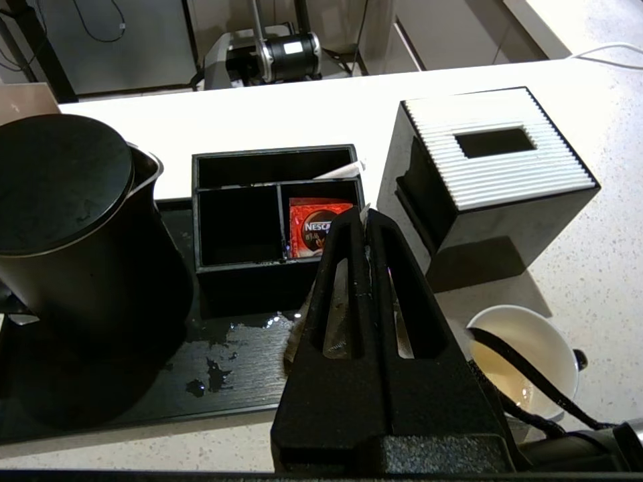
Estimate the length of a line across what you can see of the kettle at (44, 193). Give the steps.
Real size: about 15.2 cm
Edges: (44, 115), (44, 322)
Size in the image = 322 - 115 = 207 px
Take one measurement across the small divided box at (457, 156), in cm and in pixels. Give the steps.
Real size: about 19.9 cm
Edges: (415, 99), (533, 259)
Size in the image = sqrt((533 - 415)^2 + (259 - 99)^2) = 199 px
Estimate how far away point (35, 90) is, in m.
0.394
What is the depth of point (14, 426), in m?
0.362
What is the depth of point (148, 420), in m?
0.371
